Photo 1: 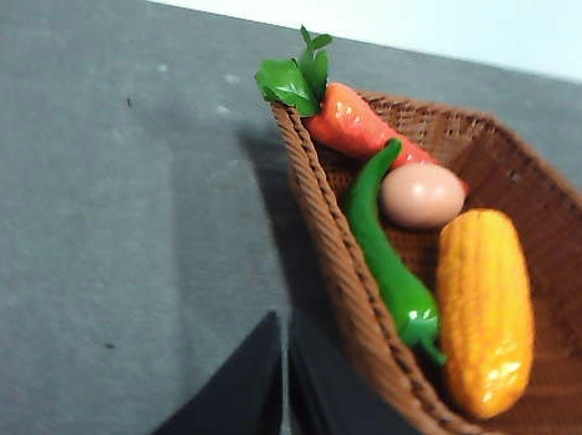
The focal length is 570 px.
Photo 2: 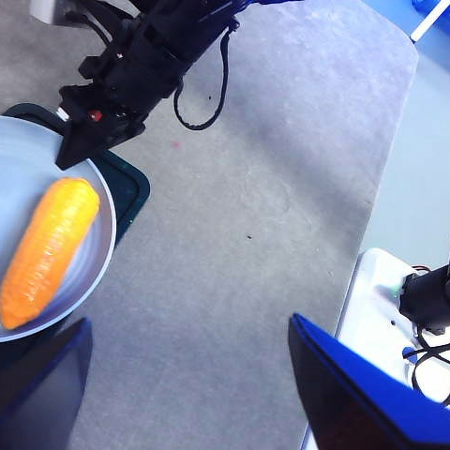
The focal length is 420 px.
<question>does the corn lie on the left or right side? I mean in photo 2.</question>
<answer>left</answer>
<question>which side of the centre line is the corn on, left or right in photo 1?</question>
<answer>right</answer>
